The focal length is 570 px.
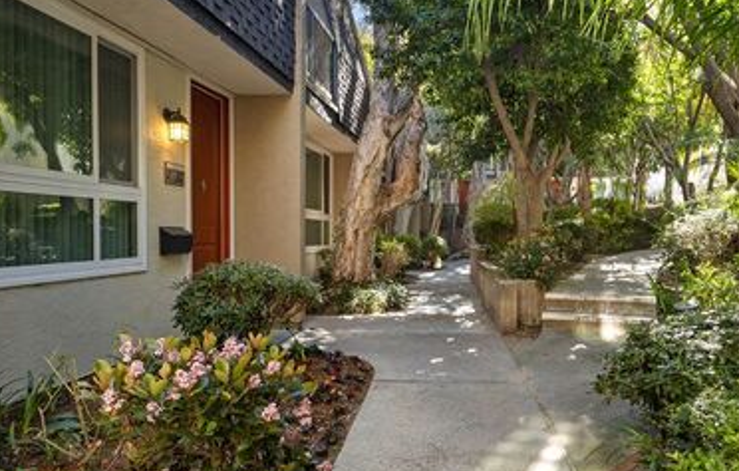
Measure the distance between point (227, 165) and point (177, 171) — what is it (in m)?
1.65

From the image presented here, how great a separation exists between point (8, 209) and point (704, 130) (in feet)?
58.2

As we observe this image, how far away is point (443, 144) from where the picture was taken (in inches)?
638

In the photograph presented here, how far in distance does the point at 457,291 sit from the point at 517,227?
153cm

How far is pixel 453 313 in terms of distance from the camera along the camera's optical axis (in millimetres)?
7659

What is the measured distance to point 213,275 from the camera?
16.9 feet

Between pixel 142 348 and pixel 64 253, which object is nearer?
pixel 142 348

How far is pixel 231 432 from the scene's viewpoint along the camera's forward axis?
7.73 ft

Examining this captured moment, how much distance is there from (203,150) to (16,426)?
15.5 feet

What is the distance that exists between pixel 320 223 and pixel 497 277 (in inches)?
198

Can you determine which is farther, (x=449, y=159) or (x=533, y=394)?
(x=449, y=159)

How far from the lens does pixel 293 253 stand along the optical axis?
26.4 feet

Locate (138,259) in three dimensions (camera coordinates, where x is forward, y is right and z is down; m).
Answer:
(5.82, -2.17, 0.23)

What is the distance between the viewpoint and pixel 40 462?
3.20 m

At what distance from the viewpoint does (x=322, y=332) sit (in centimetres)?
670

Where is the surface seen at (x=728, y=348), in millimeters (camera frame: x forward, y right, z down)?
(3080, 2075, 655)

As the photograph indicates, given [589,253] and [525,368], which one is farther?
[589,253]

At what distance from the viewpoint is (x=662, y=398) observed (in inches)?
120

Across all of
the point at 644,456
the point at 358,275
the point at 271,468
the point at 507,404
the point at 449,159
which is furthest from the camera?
the point at 449,159

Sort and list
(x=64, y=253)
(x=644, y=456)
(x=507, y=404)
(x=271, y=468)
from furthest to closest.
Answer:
(x=64, y=253) > (x=507, y=404) > (x=644, y=456) > (x=271, y=468)

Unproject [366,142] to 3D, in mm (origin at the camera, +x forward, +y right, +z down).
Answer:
(9216, 3, -1479)

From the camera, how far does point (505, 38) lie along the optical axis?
718 centimetres

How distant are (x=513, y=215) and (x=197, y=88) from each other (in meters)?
6.06
